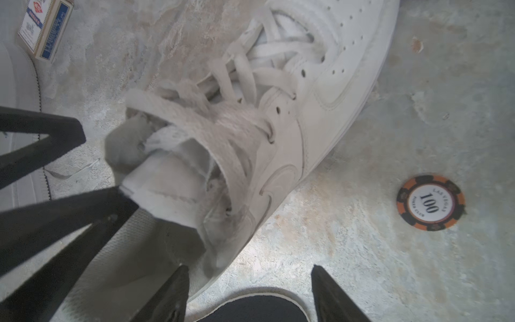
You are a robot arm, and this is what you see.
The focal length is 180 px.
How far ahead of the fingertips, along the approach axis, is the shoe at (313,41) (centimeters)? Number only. 6.7
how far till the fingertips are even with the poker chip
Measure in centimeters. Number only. 5.4
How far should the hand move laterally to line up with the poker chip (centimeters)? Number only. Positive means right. 13.8
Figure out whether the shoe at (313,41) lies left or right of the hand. right
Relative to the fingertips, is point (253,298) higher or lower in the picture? lower
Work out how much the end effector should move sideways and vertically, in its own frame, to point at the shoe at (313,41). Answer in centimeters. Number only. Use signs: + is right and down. 3.8, -10.4
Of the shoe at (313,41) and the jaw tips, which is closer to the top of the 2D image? the shoe at (313,41)
